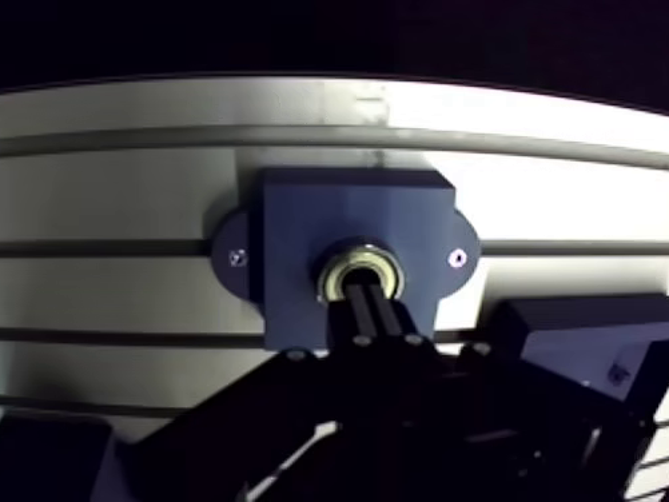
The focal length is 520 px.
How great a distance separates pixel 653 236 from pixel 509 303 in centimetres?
9.8

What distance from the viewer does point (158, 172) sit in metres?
0.20

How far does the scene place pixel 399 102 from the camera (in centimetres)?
20.2

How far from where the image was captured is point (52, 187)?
0.20 meters

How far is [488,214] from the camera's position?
22.9 cm

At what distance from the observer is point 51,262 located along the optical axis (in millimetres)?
213

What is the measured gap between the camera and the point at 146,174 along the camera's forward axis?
0.20 meters

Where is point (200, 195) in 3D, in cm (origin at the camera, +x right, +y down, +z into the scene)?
(-5.6, -2.3, 20.9)

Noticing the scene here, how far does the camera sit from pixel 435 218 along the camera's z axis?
0.653 ft

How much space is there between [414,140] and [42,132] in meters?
0.16

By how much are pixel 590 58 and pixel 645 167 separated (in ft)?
0.22

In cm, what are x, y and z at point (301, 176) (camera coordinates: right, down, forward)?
(-1.3, -2.8, 19.5)

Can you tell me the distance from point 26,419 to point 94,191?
0.16 meters

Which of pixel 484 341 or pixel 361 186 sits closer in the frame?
pixel 361 186

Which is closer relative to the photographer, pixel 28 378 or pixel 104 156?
pixel 104 156

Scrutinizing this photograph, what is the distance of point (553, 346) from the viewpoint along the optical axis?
0.756 ft

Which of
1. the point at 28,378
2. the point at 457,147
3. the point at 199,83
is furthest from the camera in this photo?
the point at 28,378
